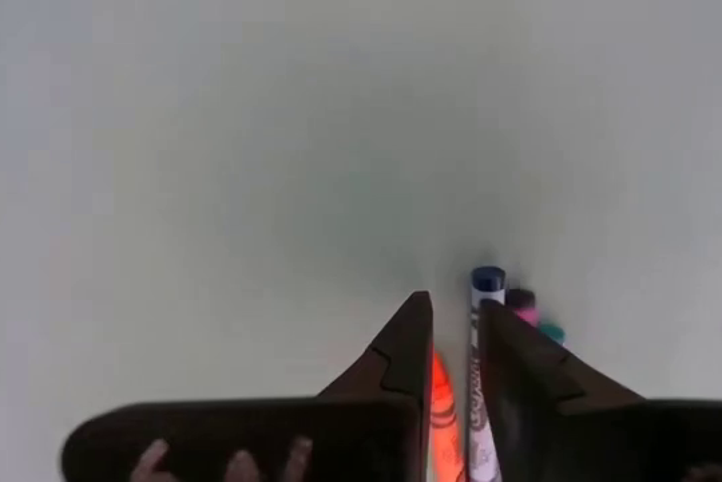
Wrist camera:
If a scanner read this picture from top to bottom, which of the orange crayon at [441, 410] or the blue crayon at [487, 283] would get scanned last?
1. the blue crayon
2. the orange crayon
2
In a coordinate system for this image where y increases upward, would the blue crayon at [487, 283] get a lower y value than the orange crayon at [441, 410]?
1. no
2. yes
1
